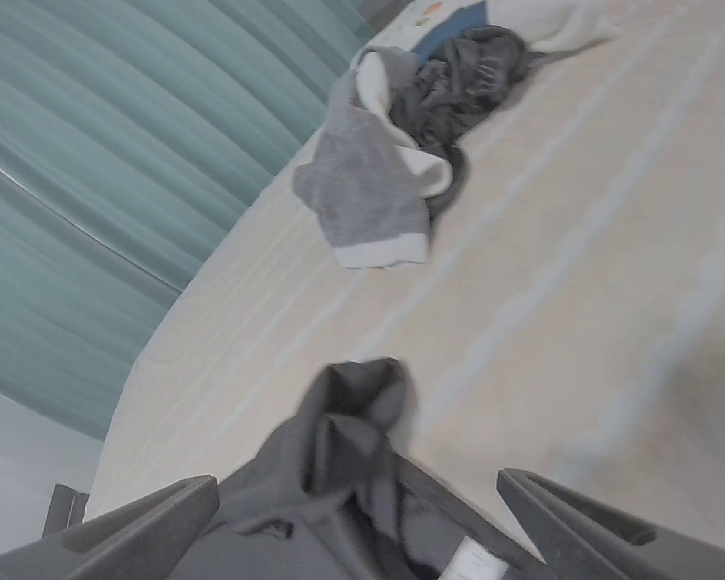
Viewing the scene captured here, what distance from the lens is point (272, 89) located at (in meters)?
1.217

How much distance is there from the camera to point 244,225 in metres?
0.944

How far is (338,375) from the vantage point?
0.171m

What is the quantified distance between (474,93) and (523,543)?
373 mm

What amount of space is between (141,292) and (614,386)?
6.119 ft

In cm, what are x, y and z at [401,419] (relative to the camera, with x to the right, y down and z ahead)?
(2.5, 7.8, 17.5)

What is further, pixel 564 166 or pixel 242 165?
pixel 242 165

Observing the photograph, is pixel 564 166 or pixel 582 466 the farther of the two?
pixel 564 166

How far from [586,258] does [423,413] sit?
131 mm

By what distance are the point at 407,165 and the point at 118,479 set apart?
2.831 feet

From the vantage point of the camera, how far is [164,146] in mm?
1168

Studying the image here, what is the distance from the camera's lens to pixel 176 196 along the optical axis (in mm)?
1293

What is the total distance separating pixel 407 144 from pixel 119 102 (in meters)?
1.496

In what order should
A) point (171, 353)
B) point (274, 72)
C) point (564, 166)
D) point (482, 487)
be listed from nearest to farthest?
point (482, 487) < point (564, 166) < point (171, 353) < point (274, 72)

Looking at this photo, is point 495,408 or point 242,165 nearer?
point 495,408

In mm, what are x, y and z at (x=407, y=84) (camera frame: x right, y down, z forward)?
(49, -219, 295)

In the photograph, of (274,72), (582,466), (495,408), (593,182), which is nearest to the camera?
(582,466)

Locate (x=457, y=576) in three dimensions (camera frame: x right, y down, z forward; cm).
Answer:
(4.5, 12.8, 10.0)

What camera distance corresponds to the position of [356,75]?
0.268 meters

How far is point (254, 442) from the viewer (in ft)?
0.836

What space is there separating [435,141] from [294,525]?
0.350 meters

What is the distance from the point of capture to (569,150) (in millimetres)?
207

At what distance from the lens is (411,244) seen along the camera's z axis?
0.249m
